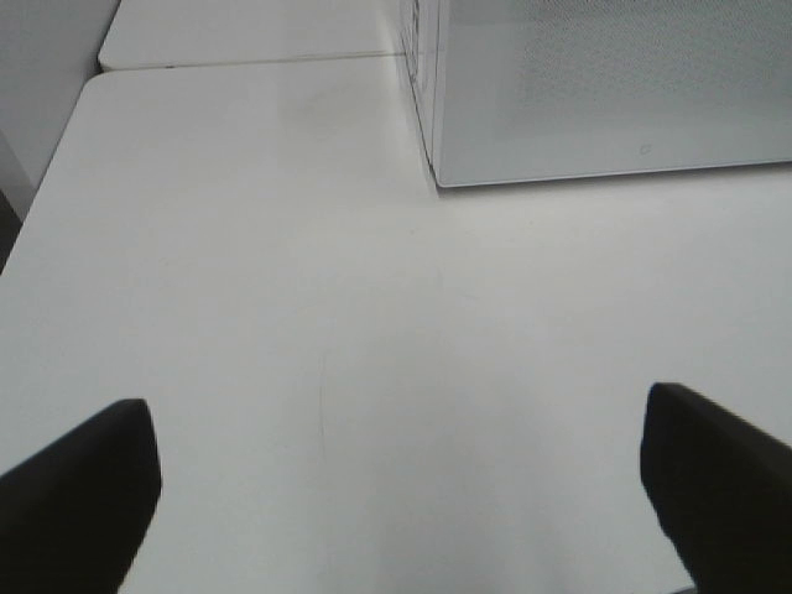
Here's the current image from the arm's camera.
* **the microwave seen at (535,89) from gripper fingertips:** 0.406 m.
